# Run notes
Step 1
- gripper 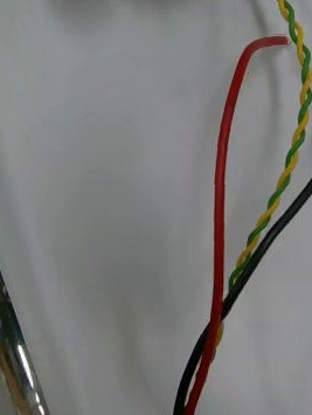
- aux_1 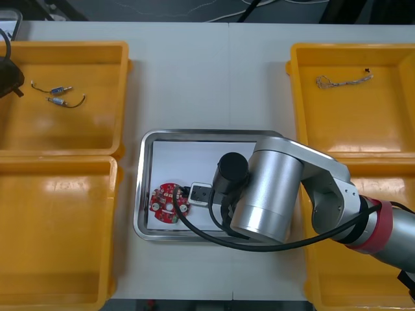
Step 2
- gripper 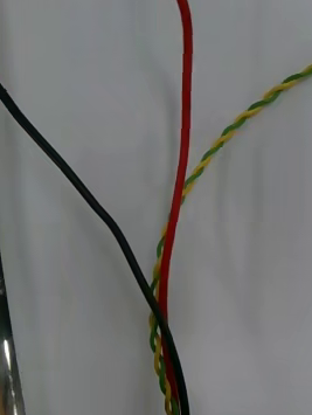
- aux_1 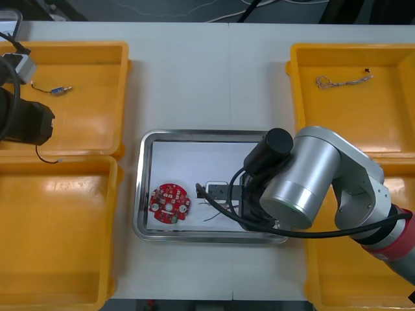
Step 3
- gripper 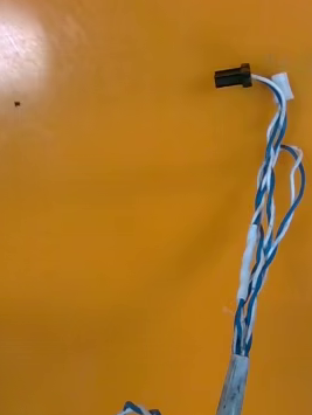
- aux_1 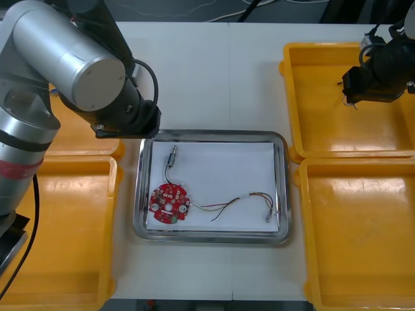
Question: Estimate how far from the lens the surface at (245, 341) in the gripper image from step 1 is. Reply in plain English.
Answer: Maybe 0.128 m.

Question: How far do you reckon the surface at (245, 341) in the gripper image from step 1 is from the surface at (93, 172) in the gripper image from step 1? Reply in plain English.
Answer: Best guess: 0.063 m.

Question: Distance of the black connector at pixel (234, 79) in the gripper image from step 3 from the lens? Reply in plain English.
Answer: Close to 0.138 m.

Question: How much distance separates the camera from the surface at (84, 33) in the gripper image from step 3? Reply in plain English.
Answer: Close to 0.144 m.

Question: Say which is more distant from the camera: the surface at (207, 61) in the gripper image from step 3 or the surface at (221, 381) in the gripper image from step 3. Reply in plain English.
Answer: It's the surface at (221, 381) in the gripper image from step 3.

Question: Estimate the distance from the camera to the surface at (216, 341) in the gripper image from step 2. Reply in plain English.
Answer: Approximately 0.128 m.

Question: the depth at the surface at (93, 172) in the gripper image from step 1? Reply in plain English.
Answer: About 0.117 m.

